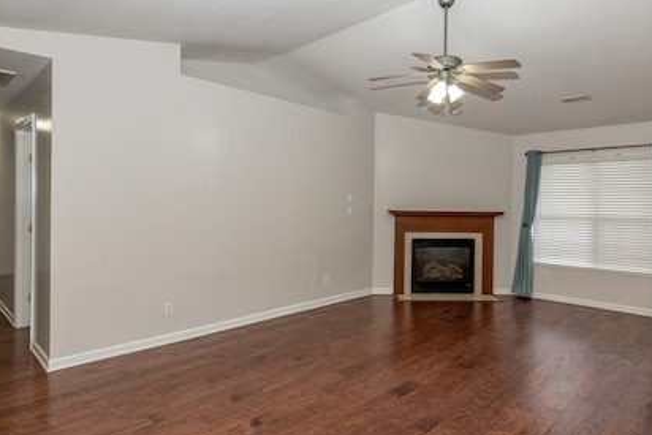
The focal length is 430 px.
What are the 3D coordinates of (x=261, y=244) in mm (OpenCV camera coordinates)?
(-680, 286, 4824)

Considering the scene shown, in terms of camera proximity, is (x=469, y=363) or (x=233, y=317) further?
(x=233, y=317)

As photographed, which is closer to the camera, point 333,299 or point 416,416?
point 416,416

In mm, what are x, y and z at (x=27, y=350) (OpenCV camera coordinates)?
(-2593, 1157, 4078)

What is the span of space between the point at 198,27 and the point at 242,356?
2.77 meters

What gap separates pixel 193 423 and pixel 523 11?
12.0ft

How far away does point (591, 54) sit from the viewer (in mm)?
3481

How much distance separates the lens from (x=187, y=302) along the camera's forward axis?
4284 millimetres

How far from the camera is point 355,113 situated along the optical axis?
581 cm

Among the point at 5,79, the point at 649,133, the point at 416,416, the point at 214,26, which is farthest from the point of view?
the point at 649,133

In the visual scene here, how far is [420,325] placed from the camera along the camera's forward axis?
4.75 m

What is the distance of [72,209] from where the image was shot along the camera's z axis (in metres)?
3.60

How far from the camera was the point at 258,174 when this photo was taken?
4.74 meters

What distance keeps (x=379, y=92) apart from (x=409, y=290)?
2.77 meters

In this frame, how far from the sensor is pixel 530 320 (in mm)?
4931

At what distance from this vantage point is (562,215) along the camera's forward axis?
5.94m

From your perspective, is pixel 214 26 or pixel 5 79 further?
pixel 5 79

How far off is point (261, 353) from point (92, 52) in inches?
114

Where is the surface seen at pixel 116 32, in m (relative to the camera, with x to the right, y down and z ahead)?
(-1.66, -1.49, 3.54)

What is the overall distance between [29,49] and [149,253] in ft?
5.99

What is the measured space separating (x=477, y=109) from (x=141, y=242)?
13.5 ft

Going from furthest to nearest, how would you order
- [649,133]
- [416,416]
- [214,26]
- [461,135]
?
[461,135] → [649,133] → [214,26] → [416,416]

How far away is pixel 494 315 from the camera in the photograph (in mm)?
5156
